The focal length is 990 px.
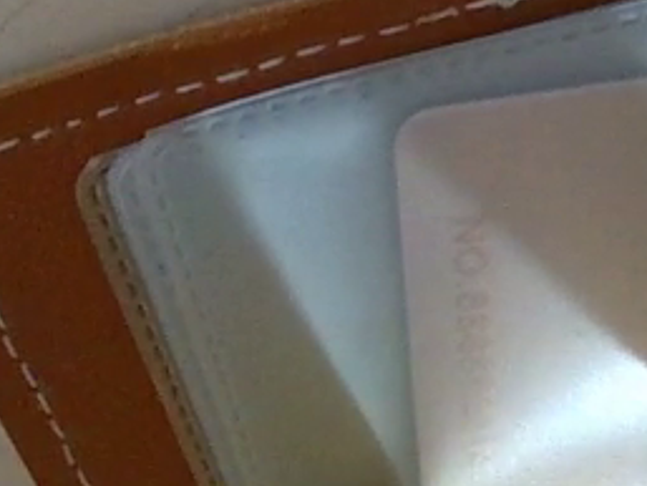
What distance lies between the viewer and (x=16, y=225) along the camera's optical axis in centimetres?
7.2

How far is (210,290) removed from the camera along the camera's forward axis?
7.6 centimetres

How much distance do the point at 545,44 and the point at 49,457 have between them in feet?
0.170

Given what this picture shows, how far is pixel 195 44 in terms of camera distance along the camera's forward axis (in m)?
0.068

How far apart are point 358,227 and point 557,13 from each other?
0.021 m

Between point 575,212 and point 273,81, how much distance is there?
1.01 inches

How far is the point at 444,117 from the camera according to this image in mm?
71

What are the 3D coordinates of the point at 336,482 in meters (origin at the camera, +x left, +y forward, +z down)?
(-0.001, 0.088, 0.021)

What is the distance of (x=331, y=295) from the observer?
0.255 ft

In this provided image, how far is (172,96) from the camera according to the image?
0.227ft

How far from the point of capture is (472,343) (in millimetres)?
82

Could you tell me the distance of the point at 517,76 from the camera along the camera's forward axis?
0.070 meters

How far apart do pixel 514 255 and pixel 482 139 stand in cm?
1.1

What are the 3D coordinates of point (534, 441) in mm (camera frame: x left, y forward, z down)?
(-19, 88, 18)

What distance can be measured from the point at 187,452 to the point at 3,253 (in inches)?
0.91

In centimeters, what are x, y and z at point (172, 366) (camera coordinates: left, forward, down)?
(1.2, 8.0, 1.0)

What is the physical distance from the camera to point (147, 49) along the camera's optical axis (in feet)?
0.224
